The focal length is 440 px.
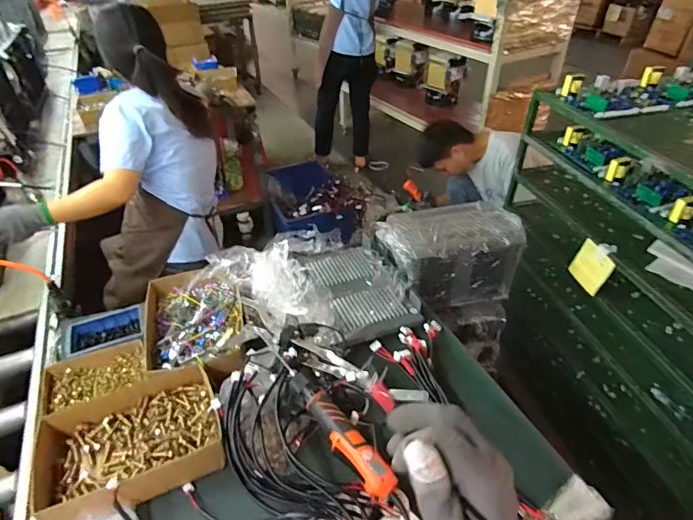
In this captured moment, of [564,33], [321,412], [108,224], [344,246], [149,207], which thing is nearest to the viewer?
[321,412]

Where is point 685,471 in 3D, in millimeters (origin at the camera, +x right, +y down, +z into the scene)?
(766, 478, 983)

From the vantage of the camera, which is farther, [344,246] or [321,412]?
[344,246]

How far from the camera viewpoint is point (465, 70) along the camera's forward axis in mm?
2559

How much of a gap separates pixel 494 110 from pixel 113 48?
1.729 m

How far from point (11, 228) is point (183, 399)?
699 mm

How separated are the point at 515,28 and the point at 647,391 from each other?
162.9 centimetres

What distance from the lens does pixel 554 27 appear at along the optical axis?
81.09 inches

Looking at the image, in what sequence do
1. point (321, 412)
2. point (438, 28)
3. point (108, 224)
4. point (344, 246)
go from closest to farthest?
point (321, 412) → point (344, 246) → point (108, 224) → point (438, 28)

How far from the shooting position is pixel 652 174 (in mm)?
1014

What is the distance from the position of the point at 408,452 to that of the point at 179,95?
4.029ft

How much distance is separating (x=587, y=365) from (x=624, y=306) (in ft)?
0.787

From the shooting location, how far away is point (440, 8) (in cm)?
245.6

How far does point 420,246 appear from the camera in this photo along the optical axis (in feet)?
3.373

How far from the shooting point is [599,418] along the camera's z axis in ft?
3.903

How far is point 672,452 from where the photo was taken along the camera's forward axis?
100.9 centimetres

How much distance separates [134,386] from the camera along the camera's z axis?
0.791 meters

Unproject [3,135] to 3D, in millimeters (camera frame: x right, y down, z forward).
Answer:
(-1150, -417, 1463)

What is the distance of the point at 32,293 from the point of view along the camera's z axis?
1.070m

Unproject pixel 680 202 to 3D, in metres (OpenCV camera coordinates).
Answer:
(0.673, -0.115, 0.876)

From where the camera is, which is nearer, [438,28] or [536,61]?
[536,61]

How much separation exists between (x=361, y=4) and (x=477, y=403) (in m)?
2.253
